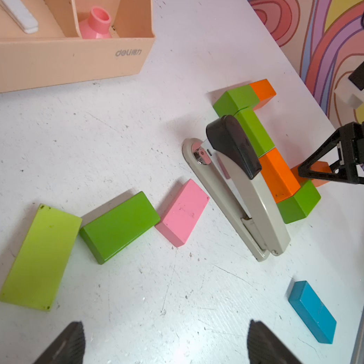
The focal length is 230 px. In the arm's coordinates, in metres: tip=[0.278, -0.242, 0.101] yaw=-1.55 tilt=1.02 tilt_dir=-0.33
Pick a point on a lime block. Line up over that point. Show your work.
Lime block: pixel (40, 258)
Spot straight below the gripper: (105, 332)
Offset right in the picture: about -0.049 m
Offset up in the picture: about 0.039 m
Picture right, in the arm's axes = (cos(yaw), sin(yaw)) = (cos(-1.55), sin(-1.55)) = (0.021, -1.000)
Picture up, in the arm's axes = (-sin(yaw), cos(yaw)) = (1.000, 0.021)
Move = offset right * picture right + offset up * picture up = -0.049 * (0.021, -1.000) + 0.039 * (1.000, 0.021) = (0.038, 0.050) m
Target = tip + move = (0.278, -0.242) + (0.038, 0.050) = (0.316, -0.192) m
Distance to move = sqrt(0.038^2 + 0.050^2) = 0.063 m
Lined up to begin with (within 0.02 m)? 0.063 >= 0.02, so no
